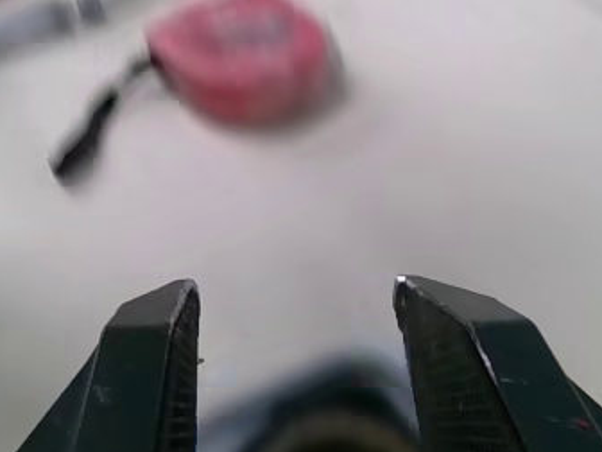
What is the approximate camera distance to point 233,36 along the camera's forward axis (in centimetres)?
24.5

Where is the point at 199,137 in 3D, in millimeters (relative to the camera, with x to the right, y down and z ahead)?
(-35, -30, 234)

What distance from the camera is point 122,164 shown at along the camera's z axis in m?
0.225

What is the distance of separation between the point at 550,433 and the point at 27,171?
0.642 ft

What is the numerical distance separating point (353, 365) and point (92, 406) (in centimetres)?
9.5

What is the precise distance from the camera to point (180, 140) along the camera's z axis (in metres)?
0.233

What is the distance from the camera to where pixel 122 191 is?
216mm

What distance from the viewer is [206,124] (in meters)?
0.238

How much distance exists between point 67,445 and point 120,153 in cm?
17.6

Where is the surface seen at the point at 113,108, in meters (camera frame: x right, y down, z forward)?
(-0.067, -0.042, 0.242)

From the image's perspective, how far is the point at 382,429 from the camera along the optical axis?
0.498ft

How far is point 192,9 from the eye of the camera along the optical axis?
0.257 metres

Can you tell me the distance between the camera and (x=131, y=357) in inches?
2.81

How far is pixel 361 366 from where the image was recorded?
0.505 ft

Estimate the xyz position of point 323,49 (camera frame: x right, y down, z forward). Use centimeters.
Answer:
(0.7, -6.0, 24.2)

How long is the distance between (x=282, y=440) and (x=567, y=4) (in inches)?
9.03
